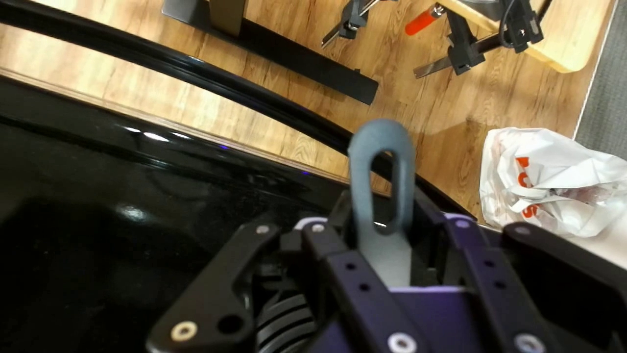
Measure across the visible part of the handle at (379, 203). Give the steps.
Physical size ≈ 2.7 cm
Endpoints: (351, 203), (413, 203)
Size in the image = 413 - 351 = 62 px
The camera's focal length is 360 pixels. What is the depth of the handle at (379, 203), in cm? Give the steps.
Depth = focal length * physical size / size in the image = 360 * 2.7 / 62 = 15.7 cm
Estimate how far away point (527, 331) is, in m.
0.07
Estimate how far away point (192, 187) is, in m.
0.26
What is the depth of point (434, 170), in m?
1.35
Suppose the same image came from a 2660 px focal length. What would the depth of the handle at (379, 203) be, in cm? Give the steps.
Depth = focal length * physical size / size in the image = 2660 * 2.7 / 62 = 115.8 cm
